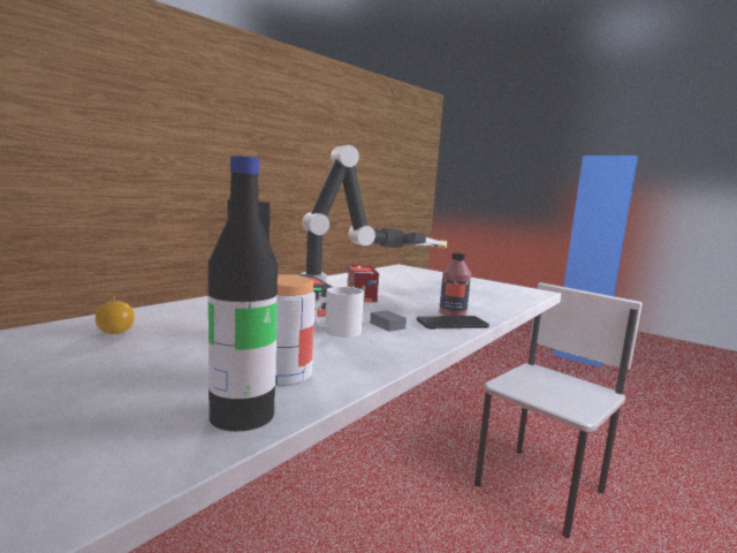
Give me the direct distance from the spot at (704,513) to the block at (388,320).
A: 373cm B: 187cm C: 264cm D: 528cm
B
Which of the mug at (342,311) and the box at (364,280) is at the greater distance from the camera?
A: the box B: the mug
A
So how far away from us is the block at (388,320) in this picture?
A: 177cm B: 89cm
B
Which would the camera see as farther away: the bottle at (455,287) or the spot at (261,455)?
A: the bottle at (455,287) B: the spot at (261,455)
A
What distance is the spot at (631,319) from the camera at?
A: 81cm B: 178cm
B
